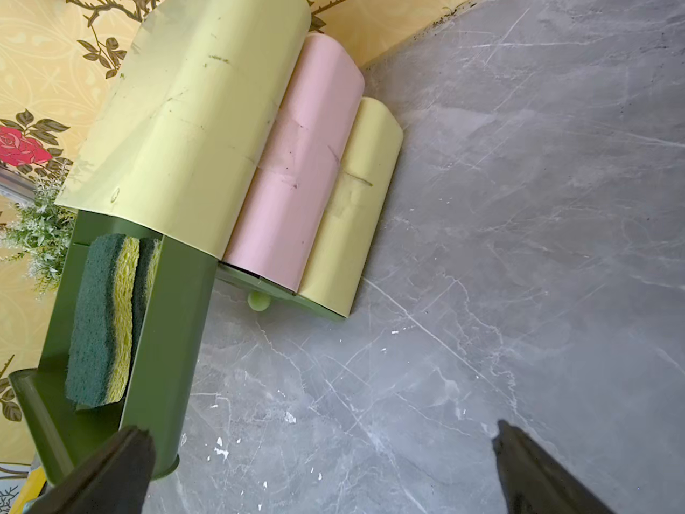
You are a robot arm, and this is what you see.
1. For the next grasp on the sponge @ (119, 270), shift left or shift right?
The answer is left.
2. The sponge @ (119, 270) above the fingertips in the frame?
Yes.
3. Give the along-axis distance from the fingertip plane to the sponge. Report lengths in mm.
Around 170 millimetres forward.
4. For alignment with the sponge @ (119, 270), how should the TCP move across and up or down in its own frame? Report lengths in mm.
It's 147 millimetres left and 54 millimetres down in the gripper's frame.
